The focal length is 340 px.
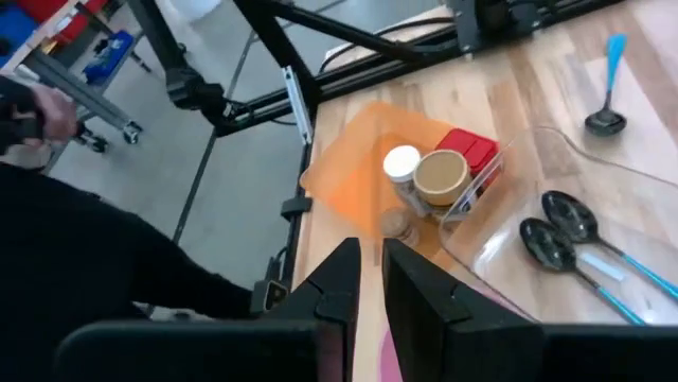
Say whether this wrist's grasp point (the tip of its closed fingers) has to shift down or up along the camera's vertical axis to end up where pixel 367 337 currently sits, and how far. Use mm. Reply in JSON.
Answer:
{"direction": "down", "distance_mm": 162}

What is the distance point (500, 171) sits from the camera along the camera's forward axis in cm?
38.9

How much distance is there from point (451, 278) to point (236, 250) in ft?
6.36

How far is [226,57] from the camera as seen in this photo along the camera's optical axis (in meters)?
3.39

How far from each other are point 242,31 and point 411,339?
403.9 cm

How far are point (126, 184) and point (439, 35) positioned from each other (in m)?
3.05

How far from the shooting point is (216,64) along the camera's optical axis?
3.42 meters

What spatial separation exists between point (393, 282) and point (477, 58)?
1.998 ft

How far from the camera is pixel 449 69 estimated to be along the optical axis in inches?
24.12

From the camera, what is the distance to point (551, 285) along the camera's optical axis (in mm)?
367

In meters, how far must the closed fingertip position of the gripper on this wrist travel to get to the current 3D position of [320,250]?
0.43

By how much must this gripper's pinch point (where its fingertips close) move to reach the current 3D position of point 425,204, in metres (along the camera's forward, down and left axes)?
(0.316, -0.004, -0.097)

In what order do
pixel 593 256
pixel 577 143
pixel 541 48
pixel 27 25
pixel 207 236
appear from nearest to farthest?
pixel 593 256, pixel 577 143, pixel 541 48, pixel 207 236, pixel 27 25

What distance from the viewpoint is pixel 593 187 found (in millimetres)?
400

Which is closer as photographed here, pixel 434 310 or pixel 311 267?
pixel 434 310

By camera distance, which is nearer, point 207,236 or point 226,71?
point 207,236

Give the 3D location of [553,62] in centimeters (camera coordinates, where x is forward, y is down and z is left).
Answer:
(51.9, -19.9, -32.8)

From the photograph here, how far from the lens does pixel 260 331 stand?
3.5 centimetres

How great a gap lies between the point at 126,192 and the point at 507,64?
10.102 ft

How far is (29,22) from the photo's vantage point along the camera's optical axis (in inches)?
108.11

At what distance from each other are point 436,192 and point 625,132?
0.27m

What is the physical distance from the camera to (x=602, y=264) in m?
0.35

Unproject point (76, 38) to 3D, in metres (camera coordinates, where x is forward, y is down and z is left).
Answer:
(3.508, -1.586, 2.700)

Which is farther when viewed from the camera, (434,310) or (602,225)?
(602,225)

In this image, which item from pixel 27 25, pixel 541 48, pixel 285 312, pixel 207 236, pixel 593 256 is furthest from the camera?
pixel 27 25

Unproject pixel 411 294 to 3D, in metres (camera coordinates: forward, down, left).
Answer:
(0.077, 0.023, -0.016)

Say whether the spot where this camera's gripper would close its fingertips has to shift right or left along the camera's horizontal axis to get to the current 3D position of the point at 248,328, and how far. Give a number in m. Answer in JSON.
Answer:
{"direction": "left", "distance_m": 0.020}
